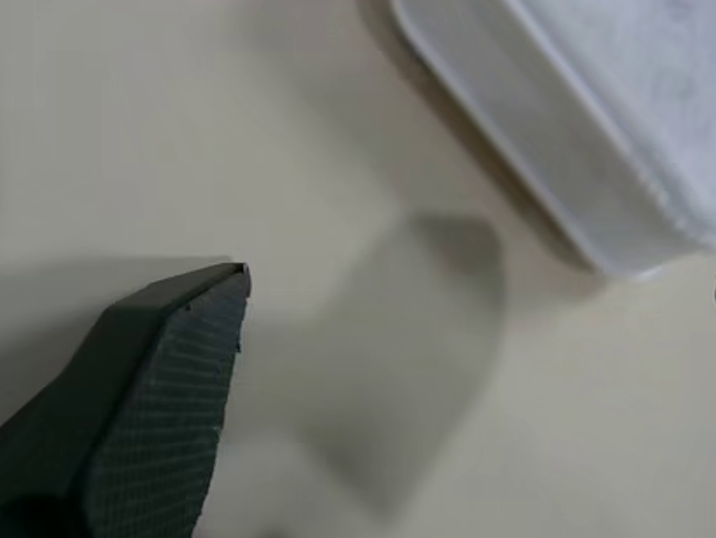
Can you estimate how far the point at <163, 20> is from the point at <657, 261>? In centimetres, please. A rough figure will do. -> 9 centimetres
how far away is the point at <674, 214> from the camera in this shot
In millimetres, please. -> 110 millimetres
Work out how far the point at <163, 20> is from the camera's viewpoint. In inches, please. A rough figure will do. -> 4 inches
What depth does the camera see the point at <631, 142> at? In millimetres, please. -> 108 millimetres
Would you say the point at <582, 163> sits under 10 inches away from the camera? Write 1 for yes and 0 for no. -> 1
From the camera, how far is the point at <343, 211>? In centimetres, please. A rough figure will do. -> 12 centimetres
